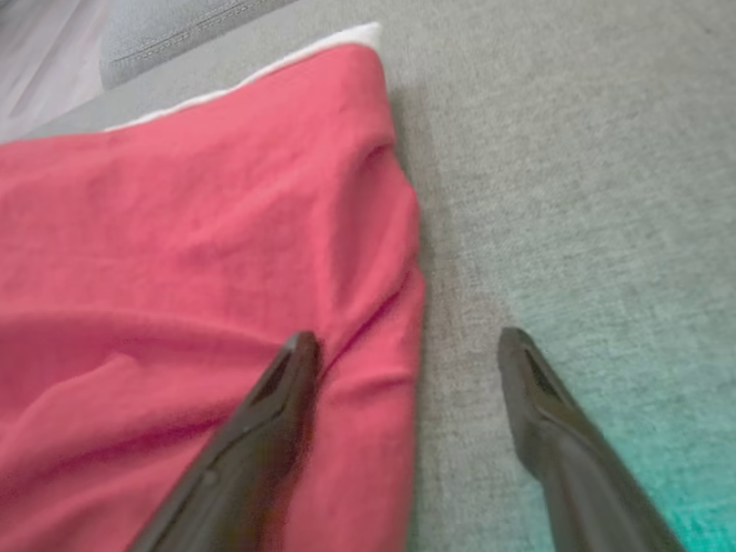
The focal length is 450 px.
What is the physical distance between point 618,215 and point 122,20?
508 millimetres

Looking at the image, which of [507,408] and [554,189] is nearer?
[507,408]

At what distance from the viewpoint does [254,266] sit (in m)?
0.114

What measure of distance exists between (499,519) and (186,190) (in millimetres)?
111

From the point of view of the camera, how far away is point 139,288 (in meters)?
0.120

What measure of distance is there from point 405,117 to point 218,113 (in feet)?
0.190

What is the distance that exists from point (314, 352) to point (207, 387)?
27 mm

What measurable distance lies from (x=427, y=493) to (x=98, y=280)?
100 mm

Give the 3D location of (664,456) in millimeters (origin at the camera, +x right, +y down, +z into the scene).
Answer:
(54, 33, 75)

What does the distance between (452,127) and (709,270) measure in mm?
81

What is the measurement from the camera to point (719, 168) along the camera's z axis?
10.1 cm

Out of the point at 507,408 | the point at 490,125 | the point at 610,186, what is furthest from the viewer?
the point at 490,125

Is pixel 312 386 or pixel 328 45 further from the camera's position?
pixel 328 45

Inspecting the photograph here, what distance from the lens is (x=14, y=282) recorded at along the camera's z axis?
126 mm

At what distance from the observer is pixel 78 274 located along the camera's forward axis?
124 mm

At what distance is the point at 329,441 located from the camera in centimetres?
9.1

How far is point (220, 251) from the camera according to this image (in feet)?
0.382

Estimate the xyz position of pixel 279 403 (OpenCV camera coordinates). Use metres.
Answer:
(-0.017, 0.025, 0.087)

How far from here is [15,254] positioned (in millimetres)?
130

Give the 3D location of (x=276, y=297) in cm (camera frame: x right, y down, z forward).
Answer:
(-2.2, 0.6, 11.2)

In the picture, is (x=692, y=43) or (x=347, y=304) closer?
(x=347, y=304)

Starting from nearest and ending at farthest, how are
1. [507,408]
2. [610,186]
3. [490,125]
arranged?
[507,408] → [610,186] → [490,125]

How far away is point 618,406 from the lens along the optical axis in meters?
0.082
